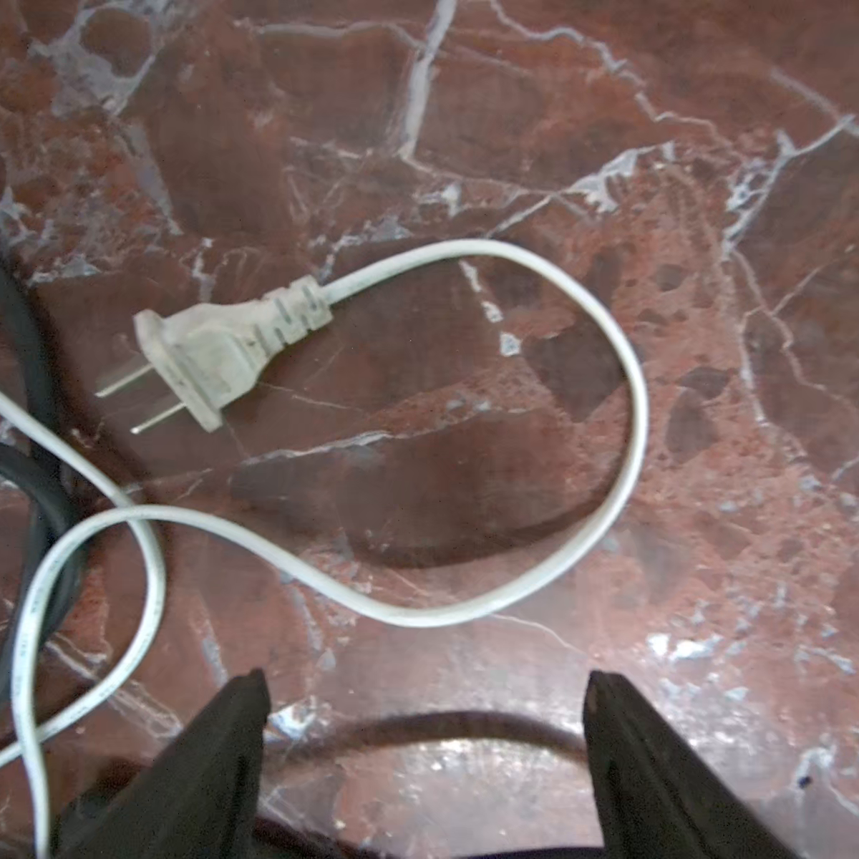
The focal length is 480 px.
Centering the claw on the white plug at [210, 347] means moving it 5.2 centimeters left and 5.1 centimeters up.
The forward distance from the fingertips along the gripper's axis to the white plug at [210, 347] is 5.0 centimeters.
